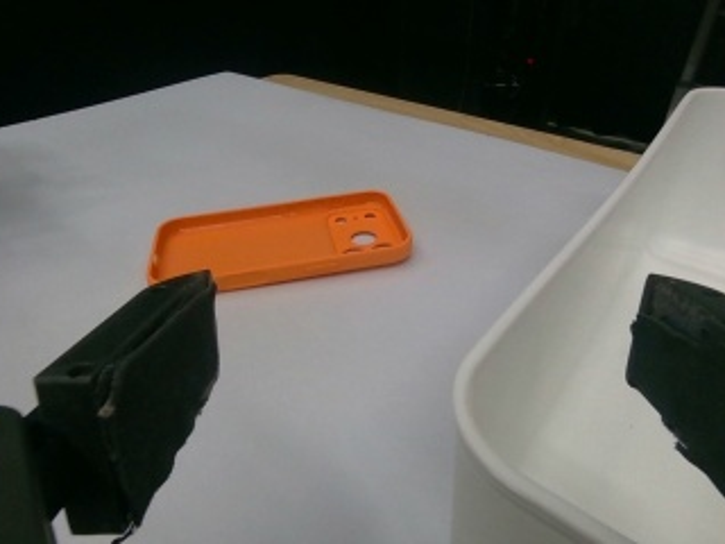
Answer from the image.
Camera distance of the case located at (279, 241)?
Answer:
31.3 centimetres
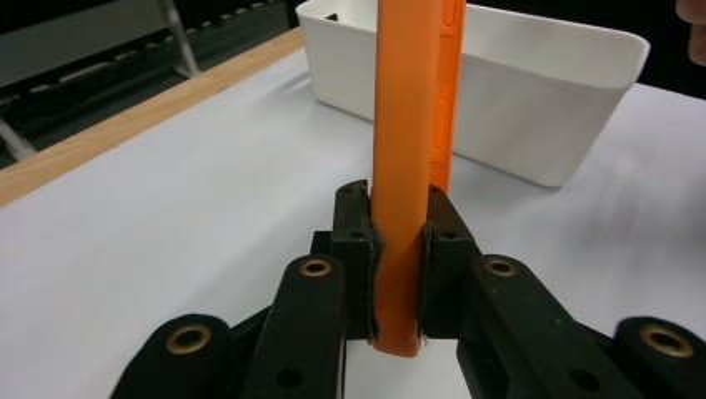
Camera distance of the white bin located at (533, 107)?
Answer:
25.1 centimetres
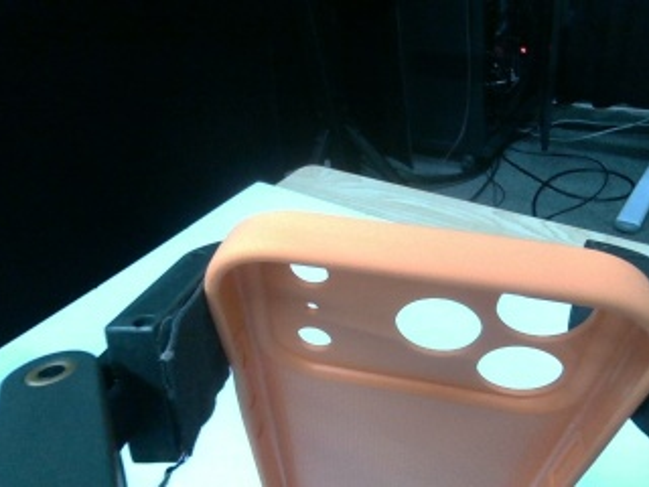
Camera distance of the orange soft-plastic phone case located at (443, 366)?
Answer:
8.3 centimetres
